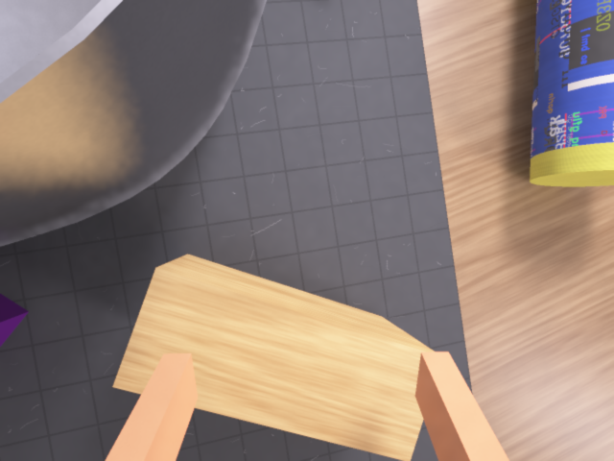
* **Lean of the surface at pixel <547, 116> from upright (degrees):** 3°
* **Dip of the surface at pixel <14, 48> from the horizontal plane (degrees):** 0°
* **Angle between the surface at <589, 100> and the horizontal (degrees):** 55°
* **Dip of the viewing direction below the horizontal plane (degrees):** 81°
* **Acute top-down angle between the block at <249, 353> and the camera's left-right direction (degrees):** 19°
